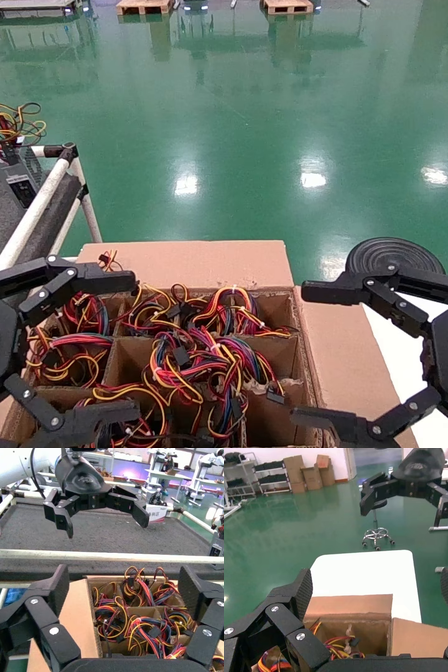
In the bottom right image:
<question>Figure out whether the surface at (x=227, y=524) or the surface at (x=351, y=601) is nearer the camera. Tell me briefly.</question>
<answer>The surface at (x=351, y=601), by the look of it.</answer>
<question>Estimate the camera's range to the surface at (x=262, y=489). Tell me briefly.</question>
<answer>I'd say 5.50 metres.</answer>
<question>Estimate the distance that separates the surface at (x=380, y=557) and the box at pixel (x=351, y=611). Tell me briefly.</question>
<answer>Around 0.73 metres, point to point.</answer>
